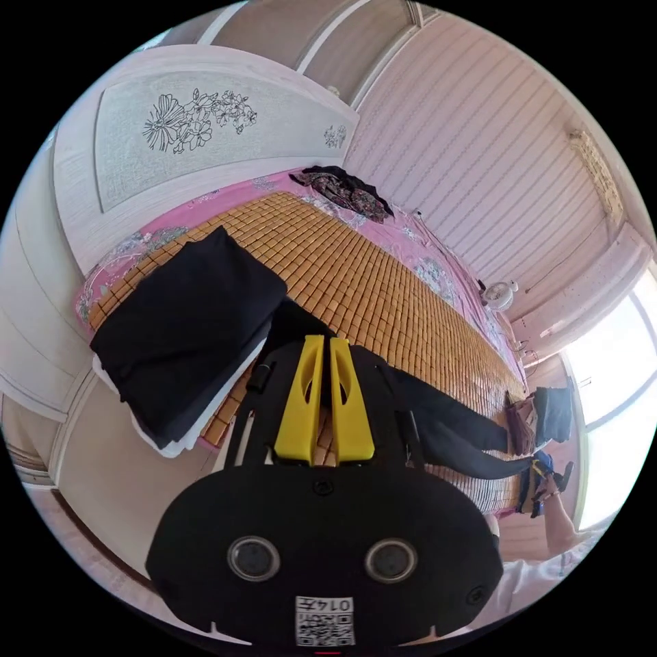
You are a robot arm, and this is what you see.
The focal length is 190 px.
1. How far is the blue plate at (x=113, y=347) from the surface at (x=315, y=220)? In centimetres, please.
not in view
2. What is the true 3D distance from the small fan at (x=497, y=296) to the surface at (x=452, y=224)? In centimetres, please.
90.5
